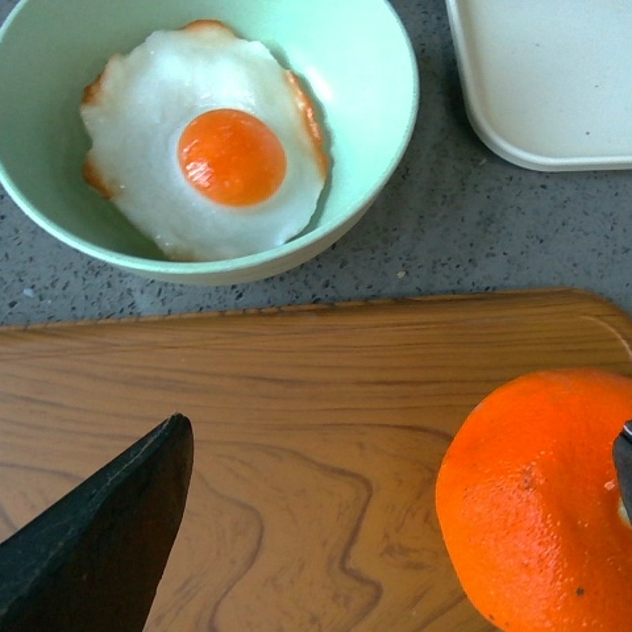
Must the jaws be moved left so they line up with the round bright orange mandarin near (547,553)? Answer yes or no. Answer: no
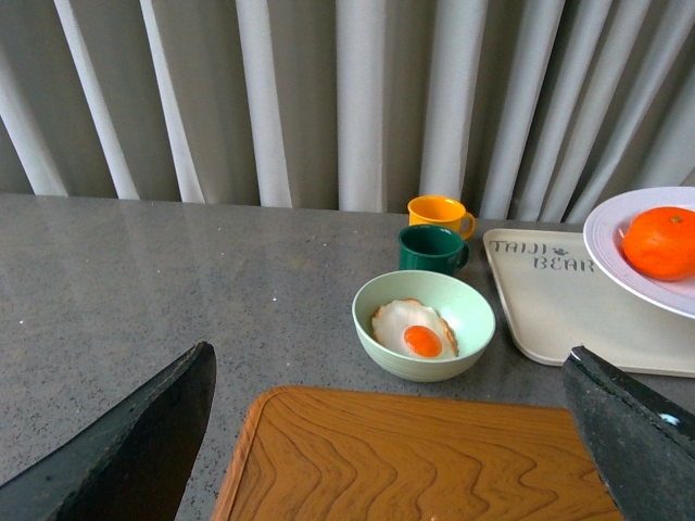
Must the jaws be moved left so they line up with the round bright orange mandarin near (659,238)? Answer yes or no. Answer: no
